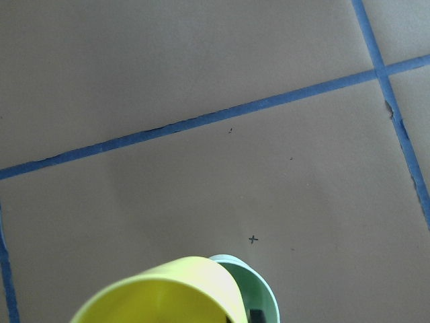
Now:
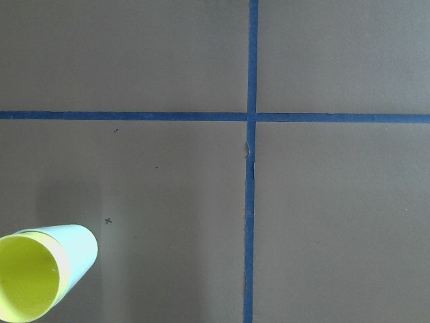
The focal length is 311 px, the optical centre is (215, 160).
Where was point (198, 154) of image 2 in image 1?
[335, 130]
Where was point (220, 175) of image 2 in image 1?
[369, 146]
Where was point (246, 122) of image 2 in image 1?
[377, 80]
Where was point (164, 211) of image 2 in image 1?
[317, 208]
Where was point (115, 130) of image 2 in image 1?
[230, 131]
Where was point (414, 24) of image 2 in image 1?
out of view
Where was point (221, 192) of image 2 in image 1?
[376, 166]
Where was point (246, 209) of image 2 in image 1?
[412, 177]
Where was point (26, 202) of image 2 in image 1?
[146, 245]
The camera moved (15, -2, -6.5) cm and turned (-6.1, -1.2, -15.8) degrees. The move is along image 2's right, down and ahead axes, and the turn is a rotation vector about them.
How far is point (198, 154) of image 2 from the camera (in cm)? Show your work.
Same point in image 1: (335, 130)
Lens distortion: small
Without the rotation = (335, 130) rotated by (6.1, 1.2, 15.8) degrees = (352, 132)
Disparity in x = 352 - 198 = 154 px
Pixels from centre = 352 - 215 = 137 px
Depth = (focal length * move right - pixels from centre * move ahead) / disparity = (311 * 15 - 137 * (-6.5)) / 154 = (4665 - (-890.5)) / 154 = 5555.5 / 154 = 36.1 cm
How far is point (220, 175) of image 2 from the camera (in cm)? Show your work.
Same point in image 1: (369, 146)
Lens distortion: small
Without the rotation = (369, 146) rotated by (6.1, 1.2, 15.8) degrees = (380, 157)
Disparity in x = 380 - 220 = 160 px
Pixels from centre = 380 - 215 = 165 px
Depth = (focal length * move right - pixels from centre * move ahead) / disparity = (311 * 15 - 165 * (-6.5)) / 160 = (4665 - (-1072.5)) / 160 = 5737.5 / 160 = 35.9 cm
